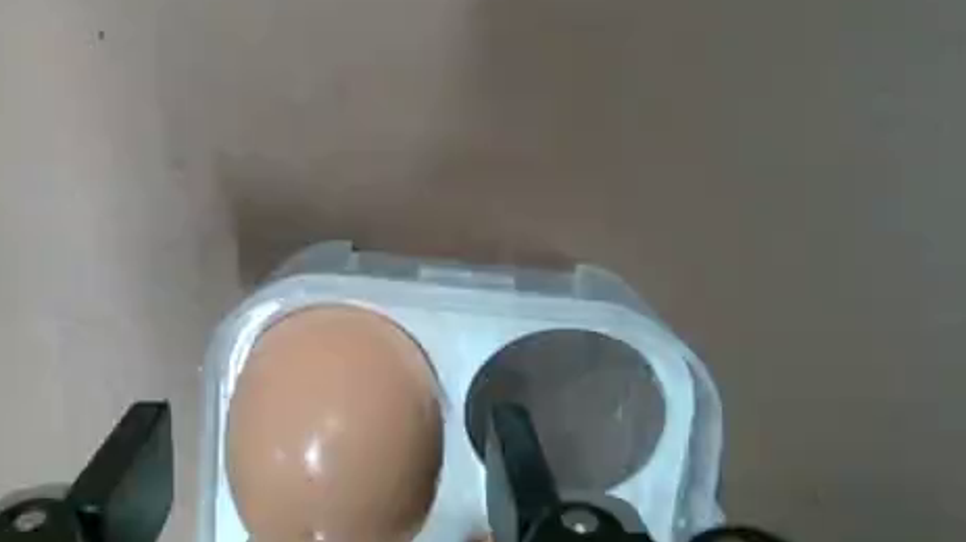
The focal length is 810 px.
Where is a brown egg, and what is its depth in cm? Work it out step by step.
Pixel: (332, 413)
Edges: (226, 446), (441, 446)
Apparent size = 441 - 226 = 215 px
Physical size ≈ 3.8 cm
Distance from the camera = focal length × physical size / apparent size = 810 × 3.8 / 215 = 14.3 cm
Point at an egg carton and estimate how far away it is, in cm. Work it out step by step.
Pixel: (485, 326)
Edges: (203, 453), (720, 453)
Apparent size = 720 - 203 = 517 px
Physical size ≈ 10.6 cm
Distance from the camera = focal length × physical size / apparent size = 810 × 10.6 / 517 = 16.6 cm
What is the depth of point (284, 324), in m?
0.148
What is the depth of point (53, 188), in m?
0.194
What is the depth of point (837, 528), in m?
0.194
